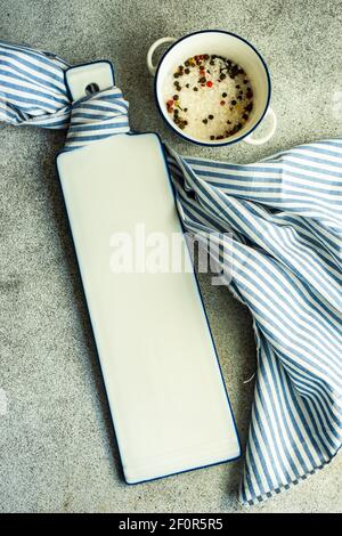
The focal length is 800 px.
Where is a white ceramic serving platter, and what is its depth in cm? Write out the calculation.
Location: (146, 315)
Edges: (102, 140), (184, 469)
Apparent size = sqrt((184 - 102)**2 + (469 - 140)**2) = 339 px
Real size ~ 31.7 cm
Distance = focal length * real size / apparent size = 800 * 31.7 / 339 = 74.8 cm
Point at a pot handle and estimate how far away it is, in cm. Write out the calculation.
Location: (153, 50)
Edges: (148, 70), (164, 38)
Apparent size = sqrt((164 - 148)**2 + (70 - 38)**2) = 36 px
Real size ~ 3.3 cm
Distance = focal length * real size / apparent size = 800 * 3.3 / 36 = 73.3 cm
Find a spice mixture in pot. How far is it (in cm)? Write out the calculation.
Location: (209, 97)
Edges: (168, 80), (250, 113)
Apparent size = sqrt((250 - 168)**2 + (113 - 80)**2) = 88 px
Real size ~ 8.2 cm
Distance = focal length * real size / apparent size = 800 * 8.2 / 88 = 74.5 cm
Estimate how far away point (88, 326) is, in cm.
77.0
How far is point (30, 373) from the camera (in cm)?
77.0
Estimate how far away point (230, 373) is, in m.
0.774
